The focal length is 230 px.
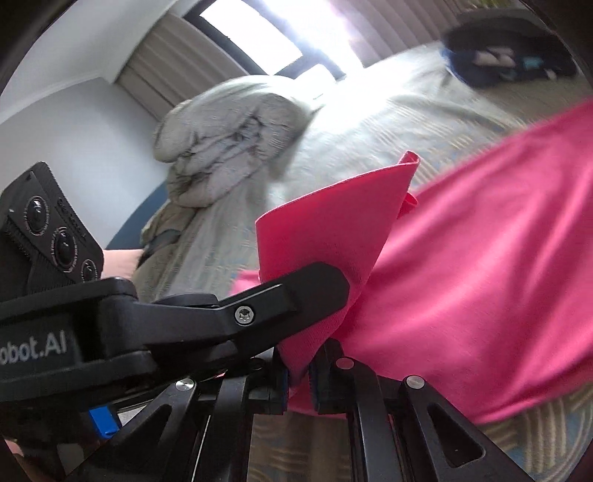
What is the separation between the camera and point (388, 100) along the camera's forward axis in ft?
1.185

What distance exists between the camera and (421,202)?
0.161 meters

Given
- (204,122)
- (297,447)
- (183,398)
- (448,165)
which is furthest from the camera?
(204,122)

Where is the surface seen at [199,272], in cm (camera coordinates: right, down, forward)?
(-20.6, 2.7, 45.0)

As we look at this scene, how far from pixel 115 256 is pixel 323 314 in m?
1.074

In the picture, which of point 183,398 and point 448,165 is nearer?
point 183,398

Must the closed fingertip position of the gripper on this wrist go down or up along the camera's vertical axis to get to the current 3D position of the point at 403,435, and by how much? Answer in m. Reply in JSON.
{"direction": "down", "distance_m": 0.023}

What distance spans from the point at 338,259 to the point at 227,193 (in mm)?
770

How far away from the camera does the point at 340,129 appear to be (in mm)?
426

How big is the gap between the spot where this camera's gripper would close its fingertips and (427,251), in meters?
0.095

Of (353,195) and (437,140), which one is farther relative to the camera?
(437,140)

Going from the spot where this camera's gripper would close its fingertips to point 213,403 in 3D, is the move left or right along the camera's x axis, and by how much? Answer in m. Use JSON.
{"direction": "left", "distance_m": 0.030}

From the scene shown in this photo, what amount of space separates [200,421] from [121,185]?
1.730 meters

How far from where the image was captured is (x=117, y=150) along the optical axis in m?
1.201

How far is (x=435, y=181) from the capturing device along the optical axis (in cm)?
16.0

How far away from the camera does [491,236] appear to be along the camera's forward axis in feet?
0.327

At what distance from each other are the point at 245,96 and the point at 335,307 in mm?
725

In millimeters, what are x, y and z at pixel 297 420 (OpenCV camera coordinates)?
(0, 106, 124)

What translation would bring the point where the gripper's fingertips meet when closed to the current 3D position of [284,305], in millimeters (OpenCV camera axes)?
(-5, -23, -62)

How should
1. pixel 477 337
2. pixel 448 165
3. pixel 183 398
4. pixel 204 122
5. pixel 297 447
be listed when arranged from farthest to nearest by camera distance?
pixel 204 122, pixel 448 165, pixel 297 447, pixel 477 337, pixel 183 398

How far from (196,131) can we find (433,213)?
757mm

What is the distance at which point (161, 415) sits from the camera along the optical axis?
0.165 ft

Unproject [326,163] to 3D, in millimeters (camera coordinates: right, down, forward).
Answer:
(49, -161, 356)

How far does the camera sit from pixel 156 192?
1305 mm

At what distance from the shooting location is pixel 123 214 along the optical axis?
1.132 m

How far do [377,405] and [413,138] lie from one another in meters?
0.288

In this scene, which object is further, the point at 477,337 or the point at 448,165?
the point at 448,165
